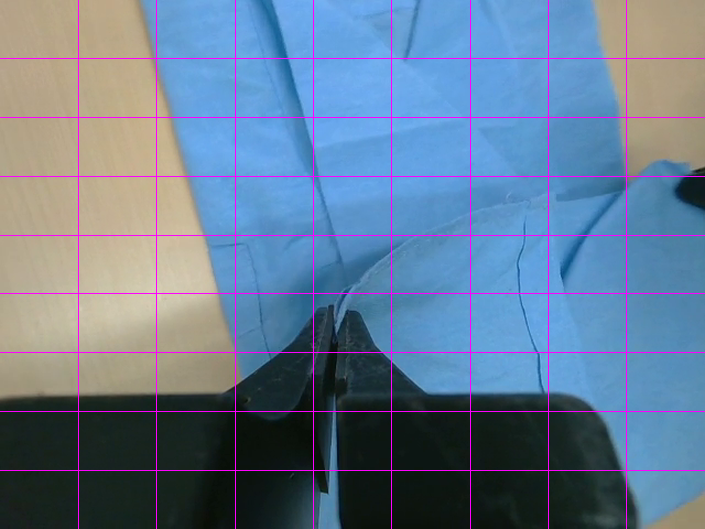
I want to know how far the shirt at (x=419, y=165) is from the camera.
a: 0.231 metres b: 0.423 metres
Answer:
a
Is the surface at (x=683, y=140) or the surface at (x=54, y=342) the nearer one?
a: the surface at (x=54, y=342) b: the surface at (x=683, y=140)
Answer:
a
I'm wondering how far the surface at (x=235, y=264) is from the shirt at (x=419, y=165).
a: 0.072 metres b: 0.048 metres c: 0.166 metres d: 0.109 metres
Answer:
d
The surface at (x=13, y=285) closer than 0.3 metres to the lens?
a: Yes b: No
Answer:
a
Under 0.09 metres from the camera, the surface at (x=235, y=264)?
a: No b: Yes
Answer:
a
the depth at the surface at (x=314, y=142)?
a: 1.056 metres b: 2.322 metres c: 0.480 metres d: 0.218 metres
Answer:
d
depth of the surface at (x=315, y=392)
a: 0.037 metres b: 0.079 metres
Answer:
b
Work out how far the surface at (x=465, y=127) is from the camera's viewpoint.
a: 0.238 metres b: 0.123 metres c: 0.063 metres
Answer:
a
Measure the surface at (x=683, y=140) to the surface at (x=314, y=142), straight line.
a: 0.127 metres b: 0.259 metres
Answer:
b
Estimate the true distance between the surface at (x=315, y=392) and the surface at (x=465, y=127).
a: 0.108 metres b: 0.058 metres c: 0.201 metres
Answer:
c
